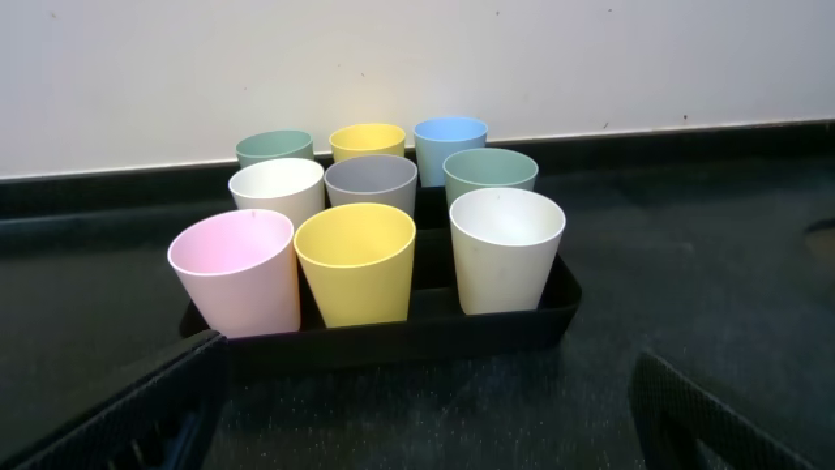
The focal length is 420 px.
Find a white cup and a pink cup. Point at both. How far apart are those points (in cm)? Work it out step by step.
White cup: pixel (509, 221), depth ≈ 29.2 cm
Pink cup: pixel (230, 253), depth ≈ 28.4 cm
Difference in the image plane ≈ 19.1 cm
Depth difference = 29.2 - 28.4 = 0.8 cm
Total distance = sqrt(difference in the image plane^2 + depth difference^2) = sqrt(19.1^2 + 0.8^2) = 19.1 cm
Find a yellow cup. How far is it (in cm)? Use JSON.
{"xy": [355, 239], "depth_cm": 30.0}
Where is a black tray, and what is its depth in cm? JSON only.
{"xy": [439, 334], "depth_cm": 26.9}
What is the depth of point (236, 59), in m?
0.416
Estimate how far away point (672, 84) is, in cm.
48.3
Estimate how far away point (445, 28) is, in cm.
42.1
